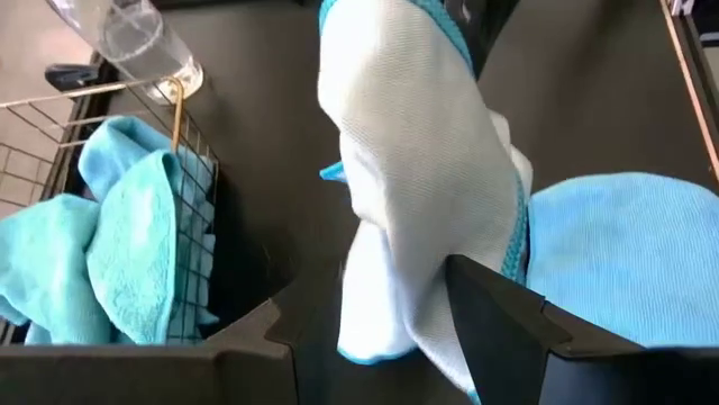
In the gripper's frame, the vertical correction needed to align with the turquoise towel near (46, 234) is 7 cm down.
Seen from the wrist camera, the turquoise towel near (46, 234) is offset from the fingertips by 28 cm left.
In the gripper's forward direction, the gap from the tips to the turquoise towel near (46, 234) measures 18 cm.
